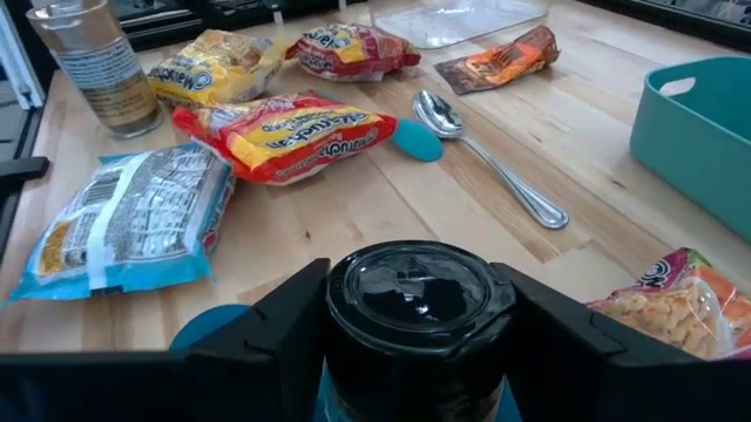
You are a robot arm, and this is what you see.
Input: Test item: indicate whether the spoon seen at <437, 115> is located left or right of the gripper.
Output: right
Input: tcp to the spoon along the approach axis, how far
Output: 25.2 cm
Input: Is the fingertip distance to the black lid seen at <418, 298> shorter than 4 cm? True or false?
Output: true
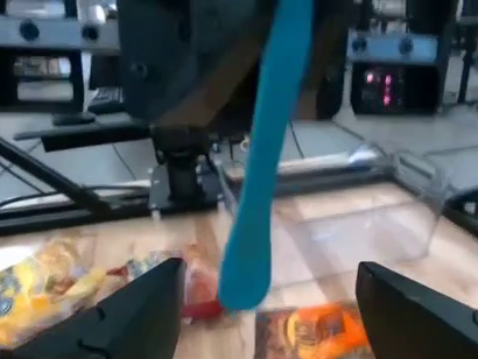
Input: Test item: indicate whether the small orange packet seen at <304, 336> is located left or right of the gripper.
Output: right
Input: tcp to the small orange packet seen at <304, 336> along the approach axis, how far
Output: 19.6 cm
